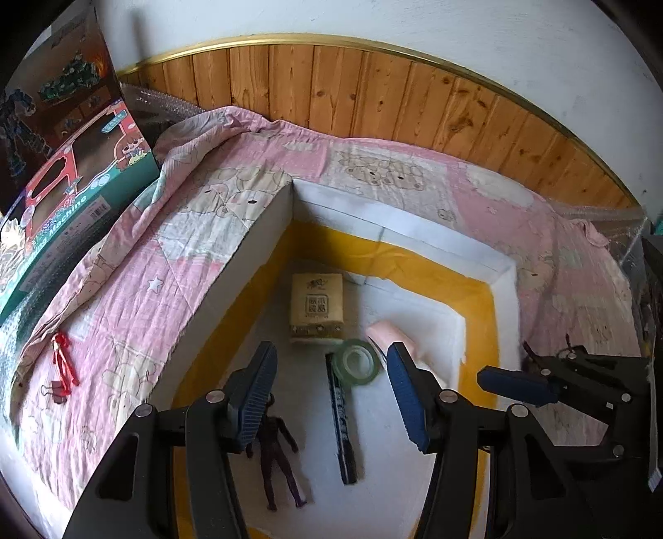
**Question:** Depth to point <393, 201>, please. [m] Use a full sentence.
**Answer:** The range from the camera to point <393, 201> is 0.398 meters.

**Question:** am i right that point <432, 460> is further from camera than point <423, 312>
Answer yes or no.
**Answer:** No.

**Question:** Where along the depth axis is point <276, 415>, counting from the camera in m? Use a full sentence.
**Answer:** In this image, the depth of point <276, 415> is roughly 0.212 meters.

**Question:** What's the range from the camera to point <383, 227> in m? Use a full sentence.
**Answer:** The distance between the lens and point <383, 227> is 0.220 meters.

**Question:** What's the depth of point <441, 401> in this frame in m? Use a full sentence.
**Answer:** From the lens, point <441, 401> is about 0.074 meters away.

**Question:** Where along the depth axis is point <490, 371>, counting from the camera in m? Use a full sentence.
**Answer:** Looking through the camera, point <490, 371> is about 0.136 meters away.

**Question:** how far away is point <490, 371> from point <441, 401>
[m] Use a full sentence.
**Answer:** The estimated distance from point <490, 371> to point <441, 401> is 0.093 meters.

